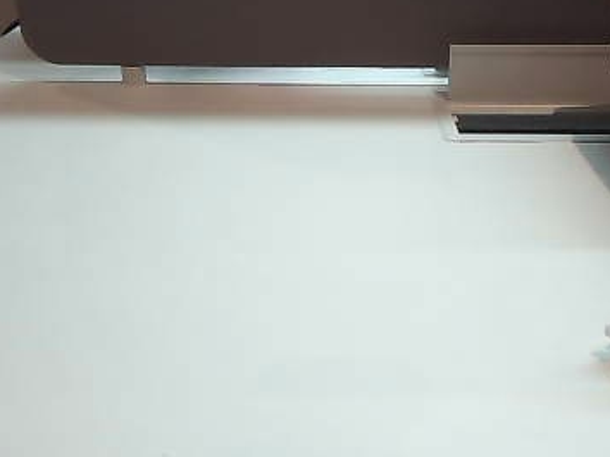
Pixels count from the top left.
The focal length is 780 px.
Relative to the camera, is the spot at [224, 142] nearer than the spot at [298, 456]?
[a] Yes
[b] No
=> [b] No
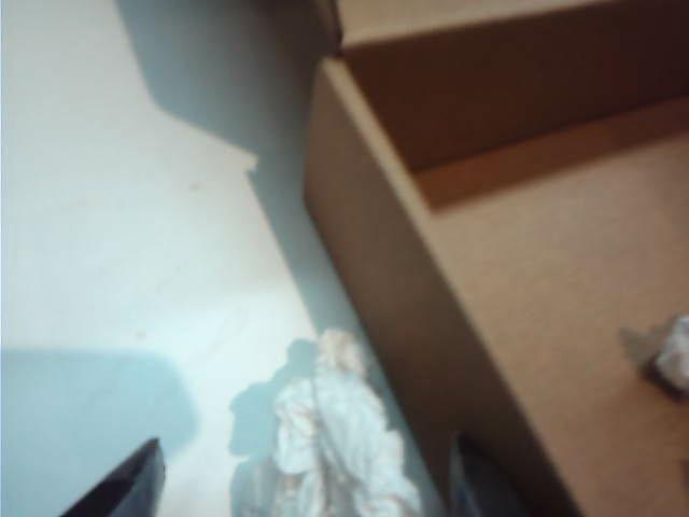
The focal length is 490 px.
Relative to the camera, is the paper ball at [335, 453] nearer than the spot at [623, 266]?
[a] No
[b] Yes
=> [b] Yes
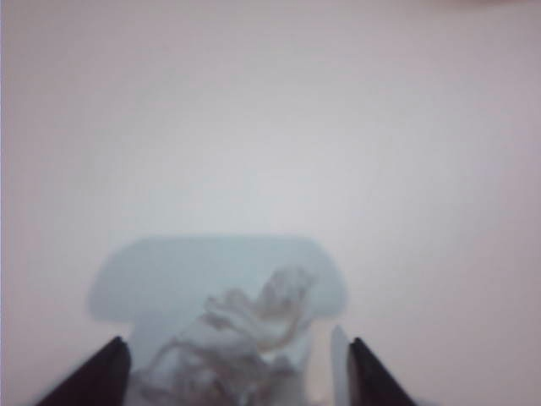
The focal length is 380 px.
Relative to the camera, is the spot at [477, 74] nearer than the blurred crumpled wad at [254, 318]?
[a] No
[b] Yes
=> [a] No
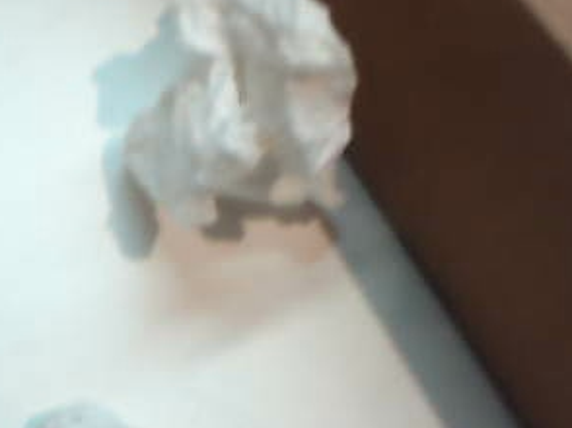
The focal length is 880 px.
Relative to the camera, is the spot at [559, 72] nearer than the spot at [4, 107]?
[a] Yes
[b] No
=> [a] Yes
